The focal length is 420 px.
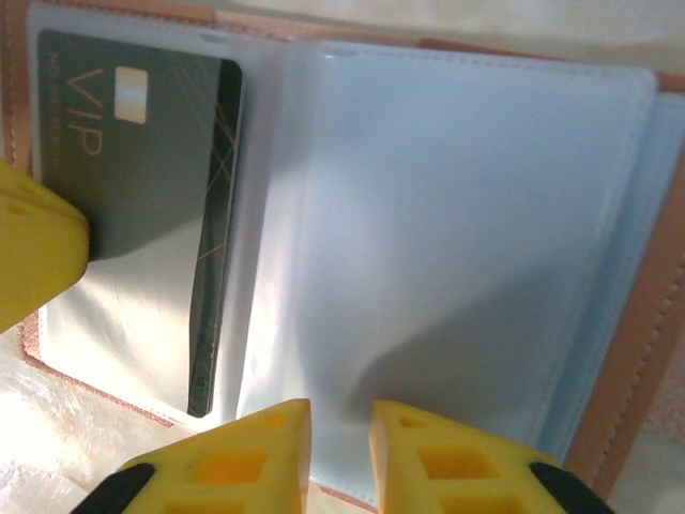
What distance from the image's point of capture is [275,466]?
0.063 meters

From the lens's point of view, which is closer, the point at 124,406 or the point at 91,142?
the point at 91,142

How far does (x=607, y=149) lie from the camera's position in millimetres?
70

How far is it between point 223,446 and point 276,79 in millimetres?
69

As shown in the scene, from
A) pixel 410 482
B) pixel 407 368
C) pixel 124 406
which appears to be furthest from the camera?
pixel 124 406

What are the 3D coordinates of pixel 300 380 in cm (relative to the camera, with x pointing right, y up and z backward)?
(-0.9, -2.7, -9.4)

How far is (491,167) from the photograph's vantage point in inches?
2.97

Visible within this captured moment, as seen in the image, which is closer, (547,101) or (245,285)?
(547,101)

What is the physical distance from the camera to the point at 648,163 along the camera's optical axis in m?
0.070

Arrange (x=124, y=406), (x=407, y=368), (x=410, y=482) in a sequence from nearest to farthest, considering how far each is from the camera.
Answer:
(x=410, y=482)
(x=407, y=368)
(x=124, y=406)

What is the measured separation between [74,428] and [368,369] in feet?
0.340

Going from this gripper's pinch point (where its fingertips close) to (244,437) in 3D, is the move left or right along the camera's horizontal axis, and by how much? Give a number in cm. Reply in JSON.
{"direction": "left", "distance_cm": 1.8}

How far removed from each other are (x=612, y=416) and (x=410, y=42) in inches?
3.28

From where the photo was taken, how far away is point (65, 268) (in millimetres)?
97

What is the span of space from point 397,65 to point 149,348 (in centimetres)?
8.8

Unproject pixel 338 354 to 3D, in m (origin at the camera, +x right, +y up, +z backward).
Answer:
(-0.001, -0.020, -0.090)

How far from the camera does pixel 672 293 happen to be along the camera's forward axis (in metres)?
0.073

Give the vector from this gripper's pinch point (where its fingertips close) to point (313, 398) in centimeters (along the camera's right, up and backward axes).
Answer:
(-0.7, 0.4, -0.1)

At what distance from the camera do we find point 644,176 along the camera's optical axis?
2.77 inches

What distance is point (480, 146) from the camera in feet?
0.247

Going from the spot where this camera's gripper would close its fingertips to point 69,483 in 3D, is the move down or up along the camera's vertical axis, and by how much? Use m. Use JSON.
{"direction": "down", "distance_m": 0.037}

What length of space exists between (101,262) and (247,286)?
0.133ft

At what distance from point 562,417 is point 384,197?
2.17 inches

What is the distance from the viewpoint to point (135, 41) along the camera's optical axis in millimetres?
91

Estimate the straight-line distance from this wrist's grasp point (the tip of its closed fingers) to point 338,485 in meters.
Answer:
0.018

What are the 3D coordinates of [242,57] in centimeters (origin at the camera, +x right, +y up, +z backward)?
(-2.0, 4.2, -8.5)

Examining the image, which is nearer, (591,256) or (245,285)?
(591,256)
